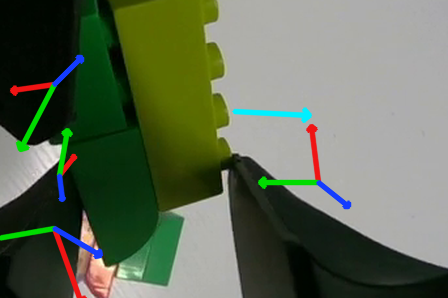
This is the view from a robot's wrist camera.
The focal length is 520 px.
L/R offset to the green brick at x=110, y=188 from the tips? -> Left: 12 mm
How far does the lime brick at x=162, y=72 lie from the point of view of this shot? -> Approximately 118 mm
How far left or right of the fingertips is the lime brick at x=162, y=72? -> Right: 2 mm
